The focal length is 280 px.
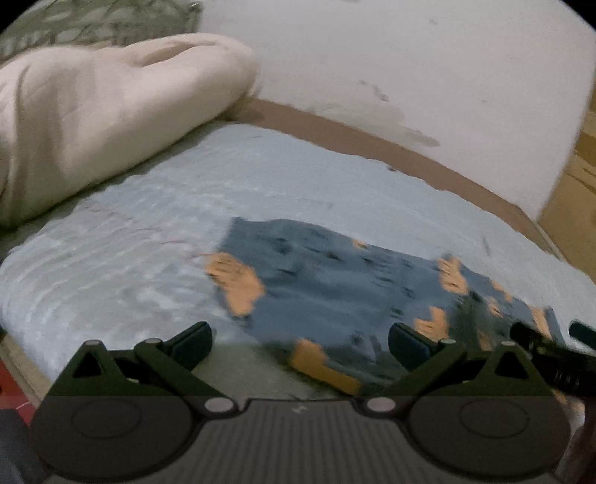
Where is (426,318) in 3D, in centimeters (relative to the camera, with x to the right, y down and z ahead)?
(11.3, 5.4, 22.9)

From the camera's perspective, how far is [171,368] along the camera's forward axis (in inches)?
2.96

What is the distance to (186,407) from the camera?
0.054m

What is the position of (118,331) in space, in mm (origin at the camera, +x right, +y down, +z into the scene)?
(-119, 47, 146)

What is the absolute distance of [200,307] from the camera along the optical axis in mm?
186

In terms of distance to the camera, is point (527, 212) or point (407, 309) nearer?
point (407, 309)

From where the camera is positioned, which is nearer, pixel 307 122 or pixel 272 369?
pixel 272 369

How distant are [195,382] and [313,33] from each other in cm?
154.7

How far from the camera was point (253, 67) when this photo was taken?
666 millimetres

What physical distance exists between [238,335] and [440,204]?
1.615 feet

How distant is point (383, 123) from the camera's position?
1236 mm

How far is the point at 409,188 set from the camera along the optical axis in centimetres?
52.6

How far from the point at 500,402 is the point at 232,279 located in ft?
0.598

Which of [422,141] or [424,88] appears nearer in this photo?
[424,88]

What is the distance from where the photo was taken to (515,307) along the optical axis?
28.4cm

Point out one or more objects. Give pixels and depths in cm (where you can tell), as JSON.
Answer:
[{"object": "red floor", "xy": [11, 380]}, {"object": "rolled cream blanket", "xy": [93, 112], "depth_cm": 22.0}, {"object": "light blue bedsheet", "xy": [112, 283], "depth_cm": 17.6}]

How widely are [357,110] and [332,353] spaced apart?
1374mm

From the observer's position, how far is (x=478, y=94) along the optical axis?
38.23 inches
